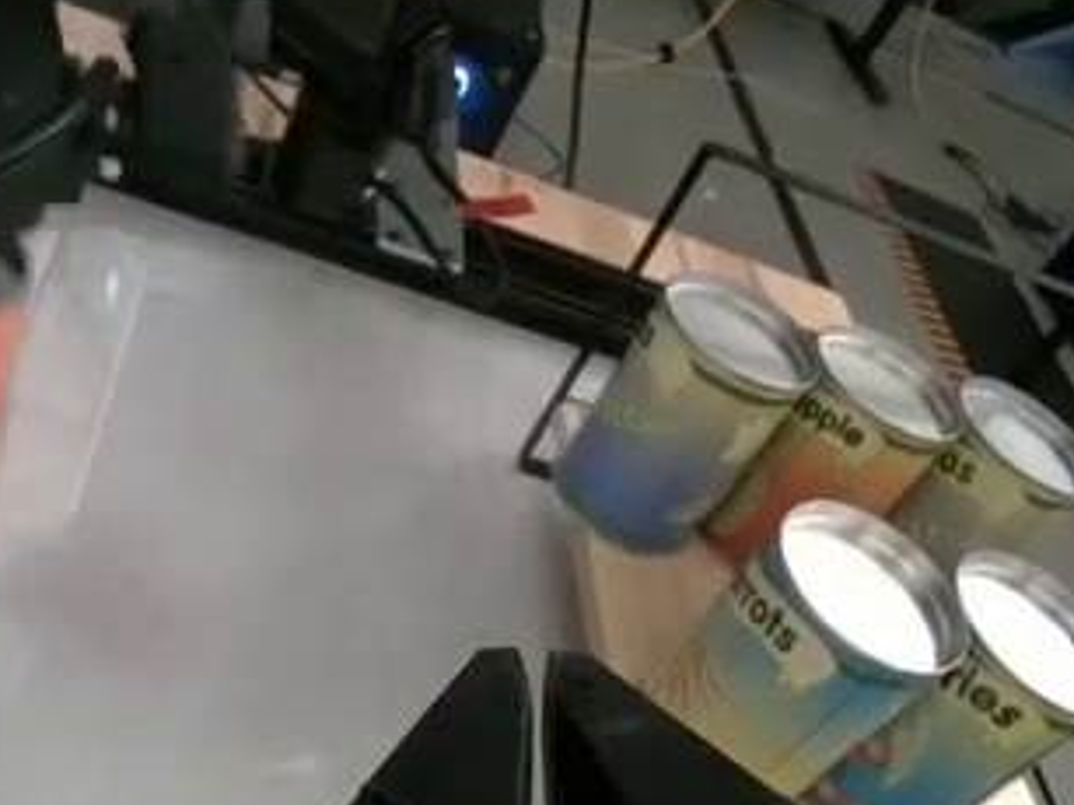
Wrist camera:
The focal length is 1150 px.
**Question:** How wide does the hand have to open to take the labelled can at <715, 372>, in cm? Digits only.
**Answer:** 6.0

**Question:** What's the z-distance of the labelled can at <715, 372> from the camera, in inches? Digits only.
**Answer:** 16.5

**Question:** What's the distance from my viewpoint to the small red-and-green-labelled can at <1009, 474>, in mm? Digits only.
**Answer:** 450

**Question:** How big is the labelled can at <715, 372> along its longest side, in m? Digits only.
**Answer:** 0.111

